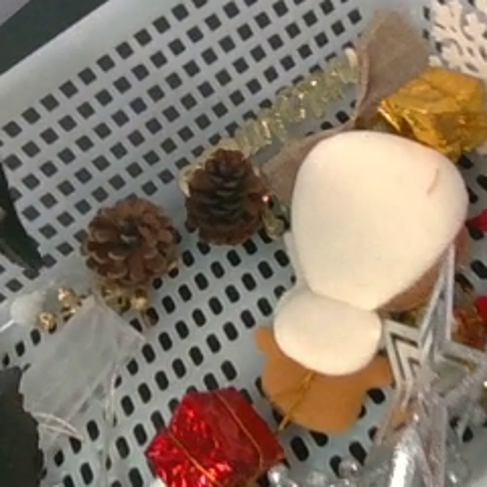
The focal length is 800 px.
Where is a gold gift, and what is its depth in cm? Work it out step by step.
Location: (439, 108)
Opposite edges: (424, 144), (457, 74)
Apparent size = sqrt((457 - 424)**2 + (144 - 74)**2) = 77 px
Actual size ~ 3.5 cm
Depth = focal length * actual size / apparent size = 800 * 3.5 / 77 = 36.4 cm
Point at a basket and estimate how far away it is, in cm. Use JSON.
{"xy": [102, 118], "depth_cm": 37.9}
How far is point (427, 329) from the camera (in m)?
0.30
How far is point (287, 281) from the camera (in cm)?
36.6
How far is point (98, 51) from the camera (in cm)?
36.3
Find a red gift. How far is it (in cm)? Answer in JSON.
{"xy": [218, 445], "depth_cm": 28.9}
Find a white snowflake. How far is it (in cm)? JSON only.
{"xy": [479, 39], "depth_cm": 34.1}
